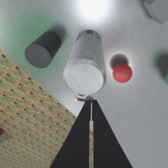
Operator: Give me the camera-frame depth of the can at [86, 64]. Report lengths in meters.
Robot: It's roughly 0.134 meters from the lens.
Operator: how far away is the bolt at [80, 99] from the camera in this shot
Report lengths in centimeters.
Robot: Estimated at 34.2 centimeters.
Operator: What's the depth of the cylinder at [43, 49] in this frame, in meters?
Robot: I'd estimate 0.191 meters.
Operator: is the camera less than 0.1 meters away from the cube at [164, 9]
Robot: Nope.
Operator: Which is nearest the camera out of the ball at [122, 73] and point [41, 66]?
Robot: The closer one is point [41, 66].
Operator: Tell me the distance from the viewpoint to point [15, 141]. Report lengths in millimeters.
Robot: Looks like 2330 millimeters.
